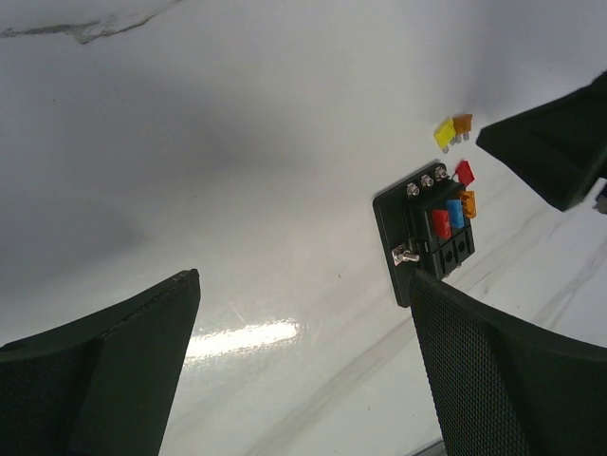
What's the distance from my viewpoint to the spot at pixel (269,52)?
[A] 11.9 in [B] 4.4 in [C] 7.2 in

C

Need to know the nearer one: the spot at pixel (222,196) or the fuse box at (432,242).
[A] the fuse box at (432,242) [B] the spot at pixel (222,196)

B

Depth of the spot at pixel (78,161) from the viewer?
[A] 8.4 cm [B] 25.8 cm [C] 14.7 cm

C

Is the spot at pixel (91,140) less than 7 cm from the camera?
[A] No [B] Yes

A

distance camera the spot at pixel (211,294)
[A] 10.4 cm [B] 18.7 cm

B

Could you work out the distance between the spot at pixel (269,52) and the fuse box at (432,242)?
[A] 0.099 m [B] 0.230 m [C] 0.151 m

C

